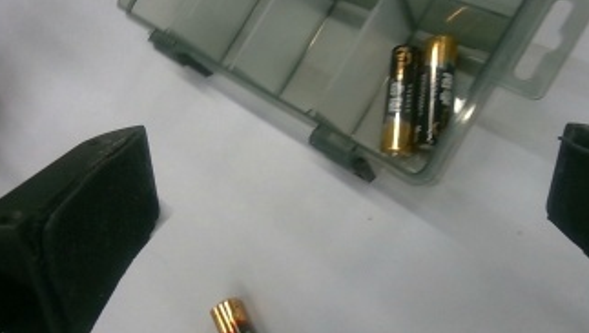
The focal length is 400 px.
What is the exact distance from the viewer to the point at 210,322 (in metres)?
0.208

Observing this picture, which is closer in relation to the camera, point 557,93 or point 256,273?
point 557,93

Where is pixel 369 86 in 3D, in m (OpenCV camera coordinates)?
(0.034, -0.037, 0.177)

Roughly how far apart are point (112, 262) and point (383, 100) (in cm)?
14.2

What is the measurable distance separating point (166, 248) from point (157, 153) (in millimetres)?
57

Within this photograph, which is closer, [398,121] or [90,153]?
[90,153]

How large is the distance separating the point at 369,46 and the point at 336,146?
0.044m

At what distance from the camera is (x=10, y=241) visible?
56 mm

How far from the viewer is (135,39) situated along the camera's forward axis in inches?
10.84

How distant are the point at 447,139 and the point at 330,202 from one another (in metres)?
0.071

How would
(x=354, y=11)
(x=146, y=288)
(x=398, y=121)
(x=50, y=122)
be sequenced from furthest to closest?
1. (x=50, y=122)
2. (x=146, y=288)
3. (x=354, y=11)
4. (x=398, y=121)

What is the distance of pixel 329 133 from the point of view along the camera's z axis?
6.22 inches

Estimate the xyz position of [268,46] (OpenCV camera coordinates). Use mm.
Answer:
(-12, -57, 186)

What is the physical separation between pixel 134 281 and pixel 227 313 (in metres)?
0.075

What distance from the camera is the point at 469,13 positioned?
139mm

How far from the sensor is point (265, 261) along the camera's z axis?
200 mm

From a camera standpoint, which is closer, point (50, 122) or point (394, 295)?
point (394, 295)

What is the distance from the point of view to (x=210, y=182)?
0.732 ft

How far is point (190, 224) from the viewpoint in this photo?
0.224 m

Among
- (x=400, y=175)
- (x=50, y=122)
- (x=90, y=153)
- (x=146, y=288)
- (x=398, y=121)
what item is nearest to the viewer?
(x=90, y=153)

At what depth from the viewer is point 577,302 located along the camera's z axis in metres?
0.139

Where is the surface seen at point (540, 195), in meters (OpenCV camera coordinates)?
(0.097, 0.012, 0.150)

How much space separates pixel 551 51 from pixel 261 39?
11.7cm
